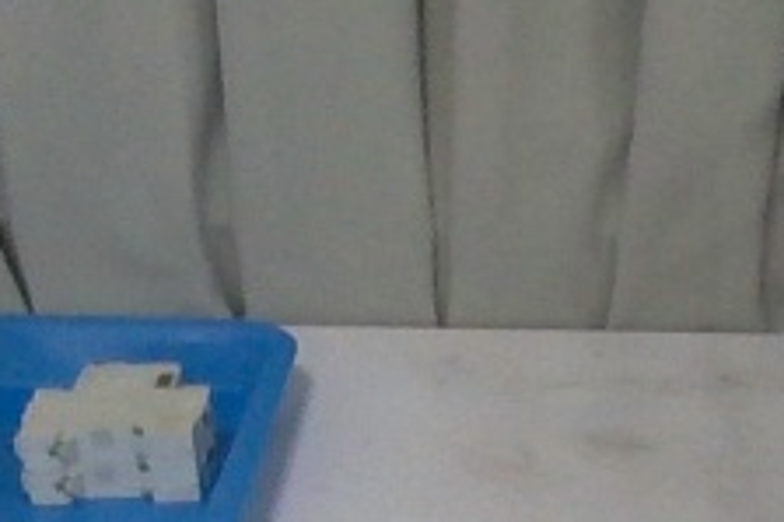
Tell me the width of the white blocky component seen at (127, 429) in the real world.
Approximately 8.4 centimeters.

